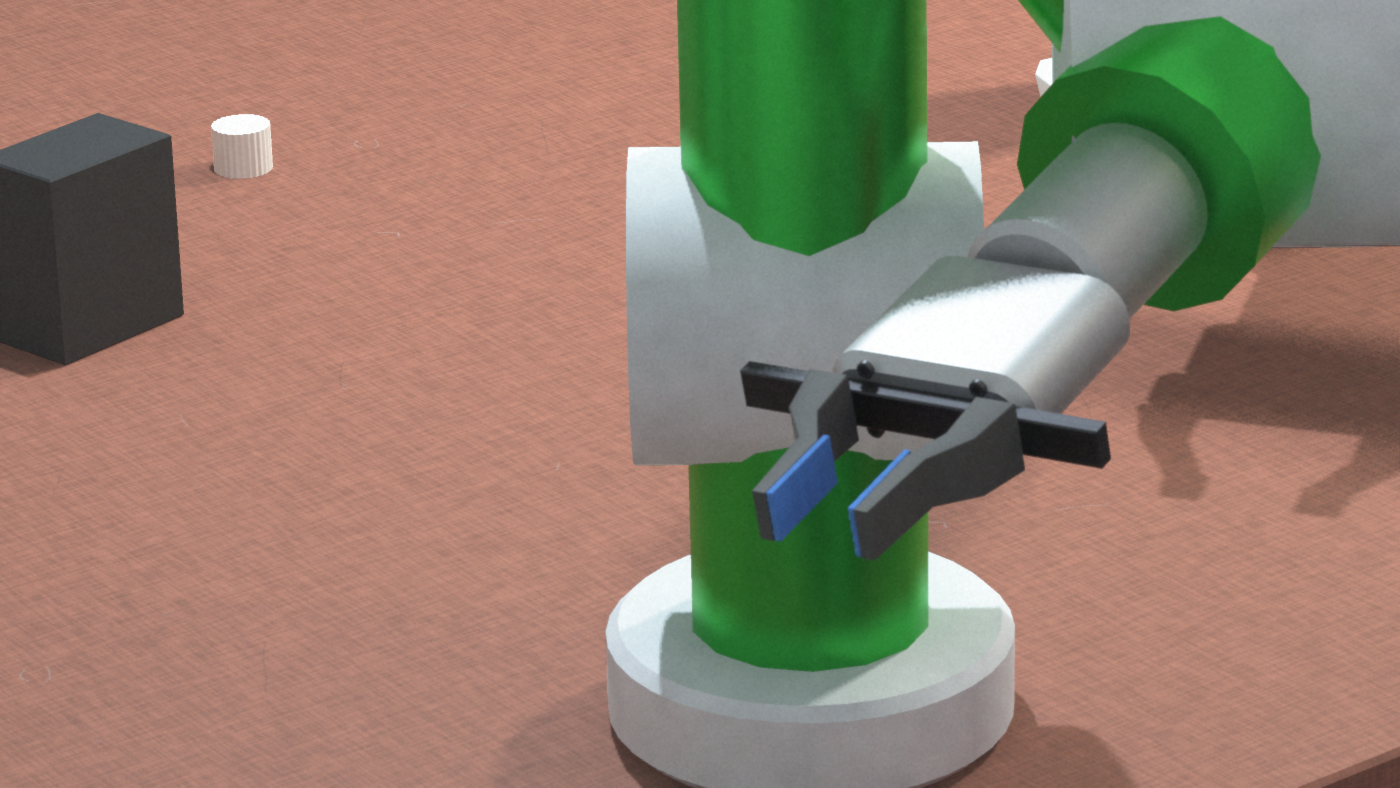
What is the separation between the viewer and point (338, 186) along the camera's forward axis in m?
1.999

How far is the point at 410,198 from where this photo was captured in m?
1.984

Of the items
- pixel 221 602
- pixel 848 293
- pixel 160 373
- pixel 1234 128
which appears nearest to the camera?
pixel 1234 128

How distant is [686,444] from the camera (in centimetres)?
147.0

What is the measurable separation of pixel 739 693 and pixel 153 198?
452mm

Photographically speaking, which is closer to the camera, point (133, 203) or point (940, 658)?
point (940, 658)

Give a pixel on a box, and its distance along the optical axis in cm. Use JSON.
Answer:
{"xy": [87, 238], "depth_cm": 182.1}

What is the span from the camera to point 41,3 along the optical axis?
87.61 inches

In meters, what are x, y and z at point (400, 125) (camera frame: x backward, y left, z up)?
(-2.064, 0.130, 0.116)

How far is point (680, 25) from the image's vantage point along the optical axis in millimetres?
1448

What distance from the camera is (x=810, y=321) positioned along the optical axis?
144.4cm

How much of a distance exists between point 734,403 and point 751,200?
6.3 cm

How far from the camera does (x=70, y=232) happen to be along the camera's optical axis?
5.948 feet

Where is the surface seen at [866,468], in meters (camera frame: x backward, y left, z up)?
(-1.478, -0.052, -0.023)

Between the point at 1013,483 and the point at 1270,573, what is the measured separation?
0.115 meters

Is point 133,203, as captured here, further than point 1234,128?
Yes

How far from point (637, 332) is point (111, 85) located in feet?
2.382

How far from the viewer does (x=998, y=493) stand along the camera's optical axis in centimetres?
170.4
